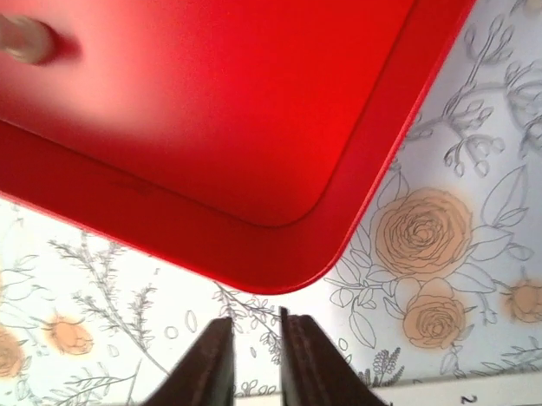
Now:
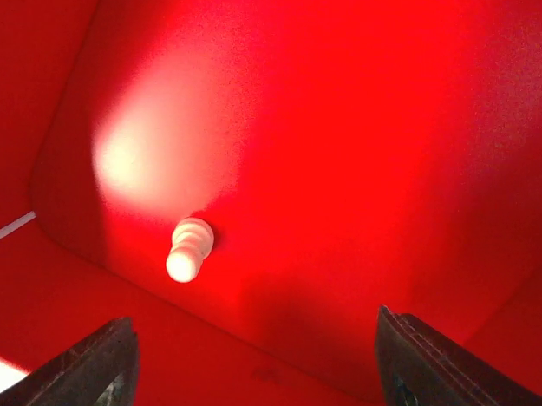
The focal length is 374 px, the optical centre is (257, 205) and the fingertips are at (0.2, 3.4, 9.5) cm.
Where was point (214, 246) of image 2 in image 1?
[54, 52]
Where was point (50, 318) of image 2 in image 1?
out of view
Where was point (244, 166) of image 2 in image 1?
out of view
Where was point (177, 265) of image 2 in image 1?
out of view
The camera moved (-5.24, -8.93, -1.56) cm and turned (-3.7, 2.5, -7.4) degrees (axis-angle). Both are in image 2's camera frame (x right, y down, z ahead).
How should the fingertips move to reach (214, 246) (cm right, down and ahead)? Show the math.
In image 1: (54, 52)
Lens distortion: small
Without the rotation = (54, 52) rotated by (3.7, -2.5, 7.4) degrees = (50, -9)
Disparity in y = -9 − 246 = -255 px
Pixels from centre = -9 − 205 = -214 px
Depth = (focal length × move down − pixels from centre × move ahead) ÷ disparity = (374 × (-8.93) − (-214) × (-1.56)) ÷ (-255) = (-3339.82 − 333.84) ÷ (-255) = -3673.66 ÷ (-255) = 14.4 cm
Right of the camera = (x − centre x) × depth ÷ focal length = (214 − 257) × 14.4 ÷ 374 = -1.7 cm
Down from the camera = (y − centre y) × depth ÷ focal length = (246 − 205) × 14.4 ÷ 374 = 1.6 cm
Offset = (right, down, depth) − fingertips = (-1.7, 1.6, 14.4) − (0.2, 3.4, 9.5) = (-1.9, -1.8, 4.9) cm
Would the fingertips close on that exact spot? no
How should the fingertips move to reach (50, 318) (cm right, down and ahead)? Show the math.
In image 1: out of view, so can't triangulate
Depth by eye ≈ 12.1 cm
Right of the camera = (x − centre x) × depth ÷ focal length = (50 − 257) × 12.1 ÷ 374 = -6.7 cm
Down from the camera = (y − centre y) × depth ÷ focal length = (318 − 205) × 12.1 ÷ 374 = 3.7 cm
Offset = (right, down, depth) − fingertips = (-6.7, 3.7, 12.1) − (0.2, 3.4, 9.5) = (-6.9, 0.3, 2.6) cm
Would the fingertips close on that exact spot? no
